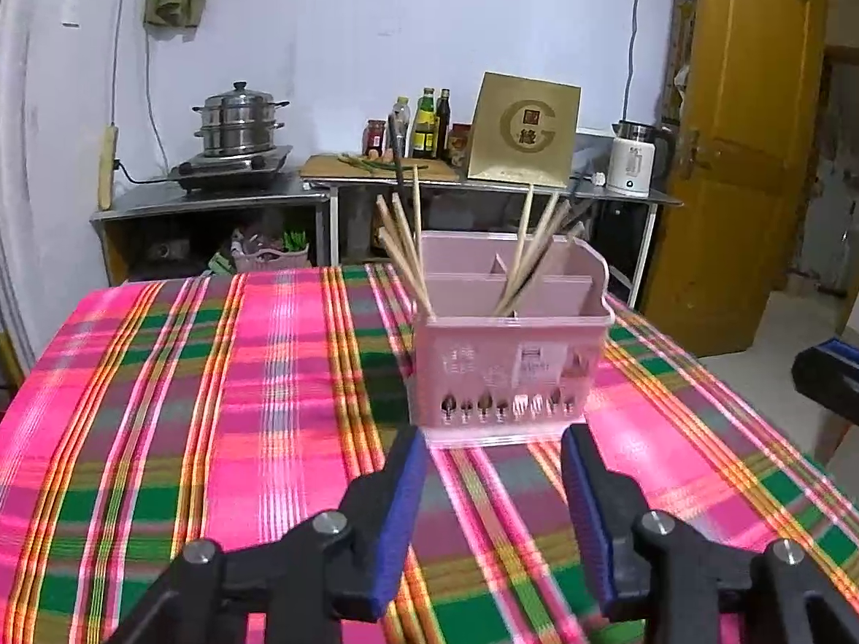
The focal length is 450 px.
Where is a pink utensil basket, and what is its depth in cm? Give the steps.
Position in the image: (487, 378)
Opposite edges: (414, 330), (603, 346)
Size in pixels = sqrt((603 - 414)**2 + (346 - 330)**2) = 190 px
Physical size ~ 13.9 cm
Depth = focal length * physical size / size in pixels = 450 * 13.9 / 190 = 32.9 cm
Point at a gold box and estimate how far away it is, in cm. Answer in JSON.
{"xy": [523, 121], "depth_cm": 114.9}
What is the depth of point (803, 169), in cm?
163.1
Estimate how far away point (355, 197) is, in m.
1.41
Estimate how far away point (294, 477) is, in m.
0.28
